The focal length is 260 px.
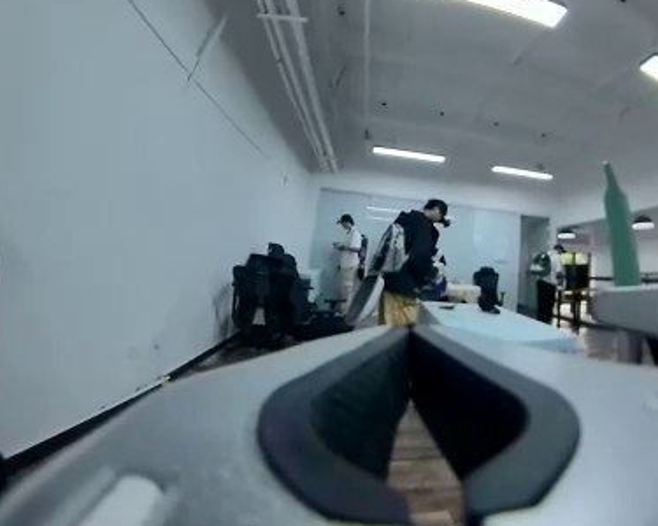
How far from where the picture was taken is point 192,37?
137.9 centimetres

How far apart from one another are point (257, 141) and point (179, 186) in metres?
1.291

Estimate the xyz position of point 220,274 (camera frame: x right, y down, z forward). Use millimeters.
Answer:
(-1064, 135, 2669)

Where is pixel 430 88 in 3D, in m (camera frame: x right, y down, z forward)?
(1.444, -2.606, 3.177)

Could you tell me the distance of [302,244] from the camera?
5.116 m

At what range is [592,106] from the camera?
7.394 ft

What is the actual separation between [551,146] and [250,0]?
5.611 meters

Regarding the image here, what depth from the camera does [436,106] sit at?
3595 millimetres

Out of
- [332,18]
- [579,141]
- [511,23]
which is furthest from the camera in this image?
[579,141]

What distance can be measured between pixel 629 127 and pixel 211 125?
6.278 m

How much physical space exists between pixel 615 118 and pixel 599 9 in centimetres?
264.9

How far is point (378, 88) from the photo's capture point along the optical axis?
136.91 inches

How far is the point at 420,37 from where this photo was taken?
88.11 inches

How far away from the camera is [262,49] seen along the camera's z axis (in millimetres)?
2270

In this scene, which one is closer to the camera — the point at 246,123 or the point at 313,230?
the point at 246,123

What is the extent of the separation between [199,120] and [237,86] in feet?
2.089

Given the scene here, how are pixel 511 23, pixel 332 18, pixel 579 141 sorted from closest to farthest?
pixel 511 23, pixel 332 18, pixel 579 141

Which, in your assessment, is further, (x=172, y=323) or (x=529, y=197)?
(x=529, y=197)

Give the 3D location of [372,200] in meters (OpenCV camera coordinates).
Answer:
(0.836, -1.206, 5.040)

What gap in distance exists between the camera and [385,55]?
2.595 metres

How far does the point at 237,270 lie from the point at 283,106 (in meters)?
2.310

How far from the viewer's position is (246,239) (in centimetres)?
312.5
